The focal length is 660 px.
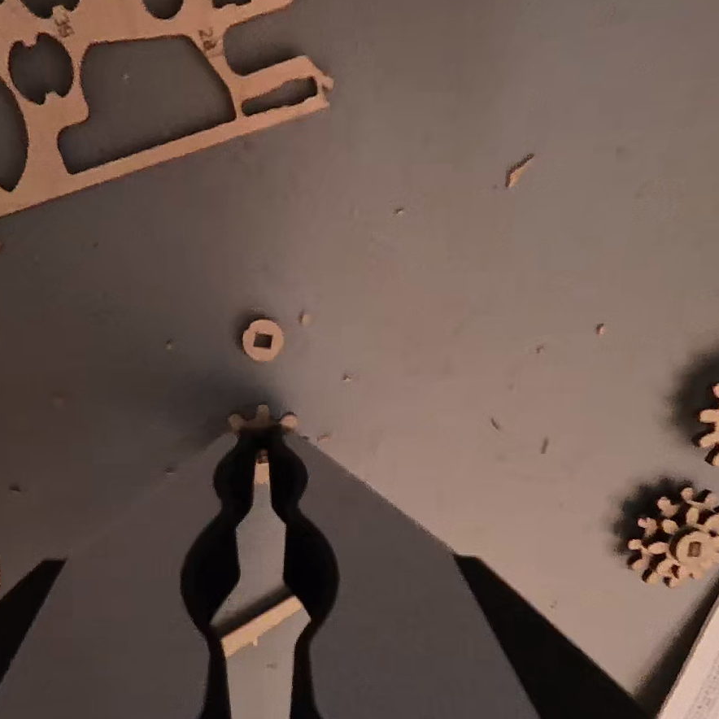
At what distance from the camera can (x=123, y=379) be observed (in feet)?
0.506

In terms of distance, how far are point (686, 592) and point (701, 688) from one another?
30 mm

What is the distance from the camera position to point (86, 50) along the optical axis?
14.5 cm

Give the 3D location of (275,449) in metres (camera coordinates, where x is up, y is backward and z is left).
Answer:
(-0.018, -0.123, 0.017)

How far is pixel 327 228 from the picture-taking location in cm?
16.1

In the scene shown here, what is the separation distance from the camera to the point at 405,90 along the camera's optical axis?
16.2 cm

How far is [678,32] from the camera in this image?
6.85 inches

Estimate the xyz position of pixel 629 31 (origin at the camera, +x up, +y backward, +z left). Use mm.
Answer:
(68, -172, -56)

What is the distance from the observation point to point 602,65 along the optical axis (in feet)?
0.562

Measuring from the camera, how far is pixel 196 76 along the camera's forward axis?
0.494 feet

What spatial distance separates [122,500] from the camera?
15.7cm

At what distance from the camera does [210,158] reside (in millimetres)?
154

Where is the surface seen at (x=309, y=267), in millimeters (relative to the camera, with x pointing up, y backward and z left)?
(20, -162, 14)
